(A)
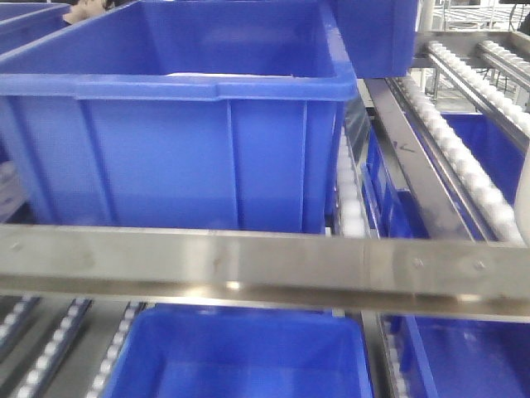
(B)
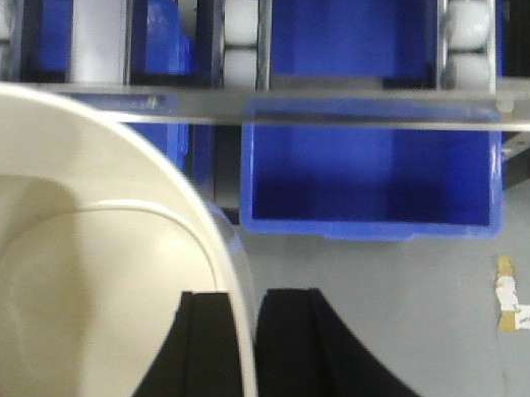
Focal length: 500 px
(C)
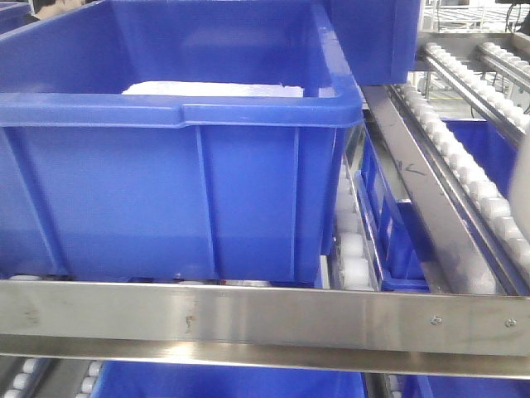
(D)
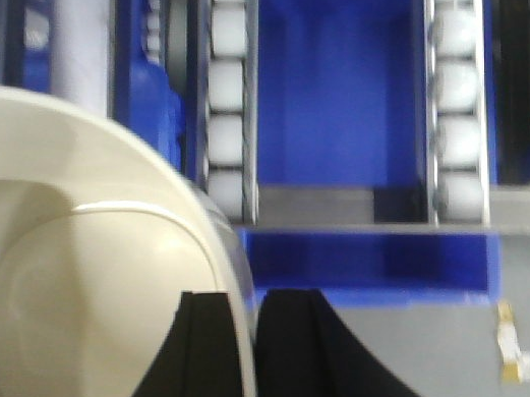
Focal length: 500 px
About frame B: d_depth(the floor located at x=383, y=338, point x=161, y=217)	0.764 m
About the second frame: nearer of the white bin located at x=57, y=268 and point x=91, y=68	The white bin located at x=57, y=268
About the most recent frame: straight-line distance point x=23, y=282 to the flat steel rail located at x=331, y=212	0.190 m
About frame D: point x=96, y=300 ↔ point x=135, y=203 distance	0.035 m
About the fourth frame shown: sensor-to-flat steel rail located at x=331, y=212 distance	0.314 m
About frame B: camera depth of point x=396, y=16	0.886 m
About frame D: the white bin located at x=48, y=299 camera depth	0.170 m
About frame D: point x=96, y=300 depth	0.169 m
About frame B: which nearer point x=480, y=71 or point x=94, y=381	Point x=94, y=381
